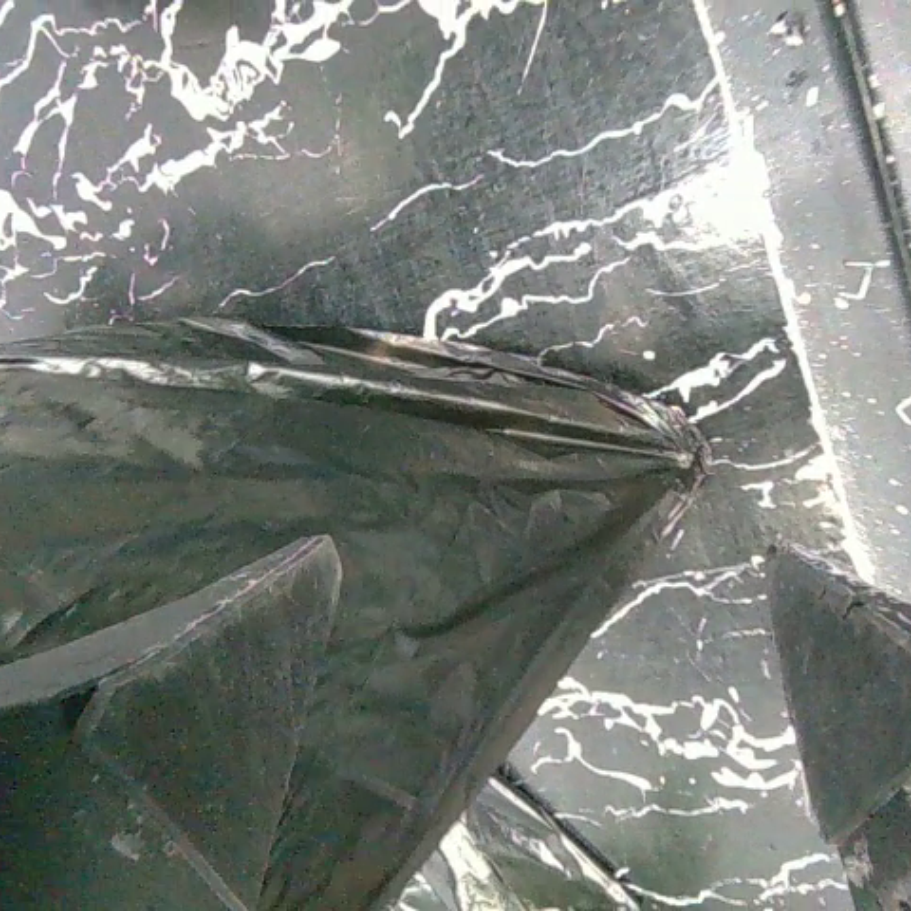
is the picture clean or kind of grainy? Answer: it's pretty grainy, with bright glare blown out to white in places.
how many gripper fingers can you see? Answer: there are two, one on the left and one at the right edge.
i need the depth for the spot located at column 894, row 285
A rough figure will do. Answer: About 267 mm
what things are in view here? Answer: a dark plastic bag or sheet, gripper fingers, a shiny wrinkled surface
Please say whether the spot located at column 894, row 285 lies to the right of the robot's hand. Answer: Yes
